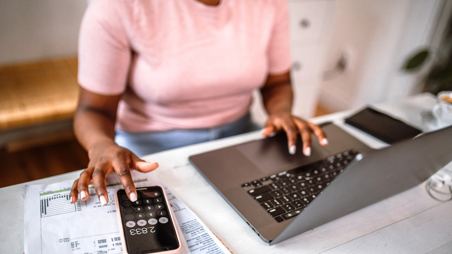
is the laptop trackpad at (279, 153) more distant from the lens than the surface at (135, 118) No.
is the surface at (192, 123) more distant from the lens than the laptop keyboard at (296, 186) Yes.
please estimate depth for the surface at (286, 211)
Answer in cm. Somewhere near 87.4 centimetres.
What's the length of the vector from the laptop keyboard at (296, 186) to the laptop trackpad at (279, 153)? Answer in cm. My estimate is 11.7 centimetres.
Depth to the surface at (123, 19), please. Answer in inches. About 41.2 inches from the camera.
